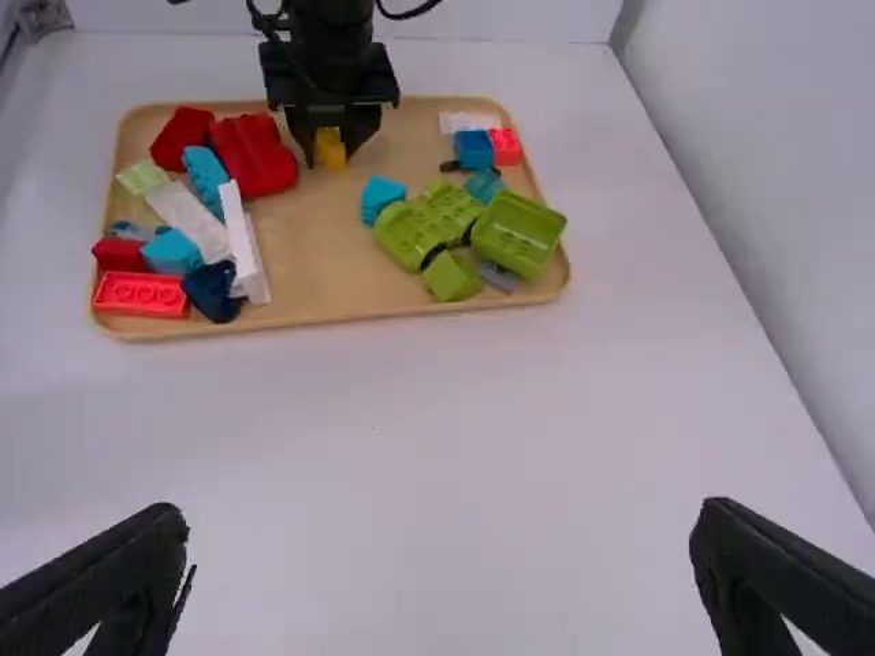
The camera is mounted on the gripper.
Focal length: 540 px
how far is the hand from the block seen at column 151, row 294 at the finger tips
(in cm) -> Something like 38.0 centimetres.
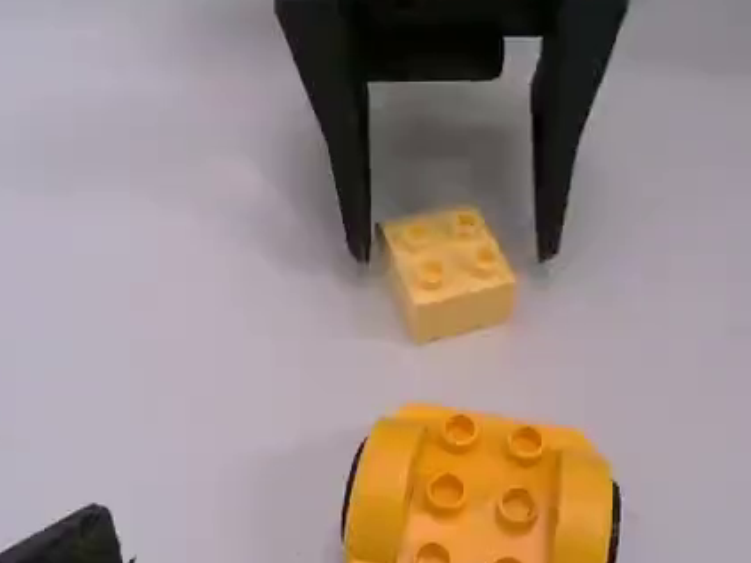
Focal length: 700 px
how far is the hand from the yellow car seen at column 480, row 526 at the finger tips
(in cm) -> Something like 6.0 centimetres.
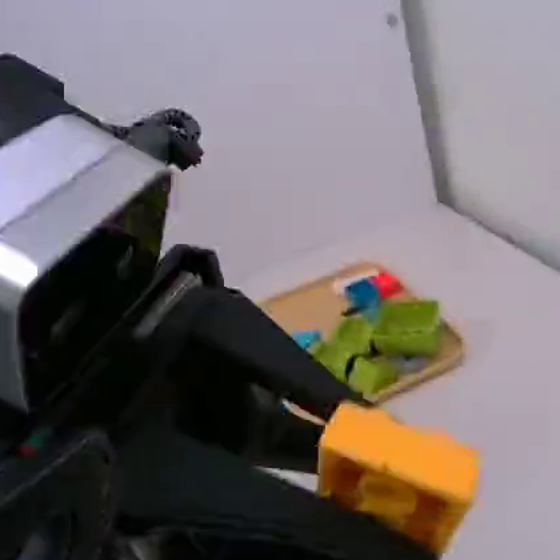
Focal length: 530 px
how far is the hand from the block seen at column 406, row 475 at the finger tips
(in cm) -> Something like 1.5 centimetres.
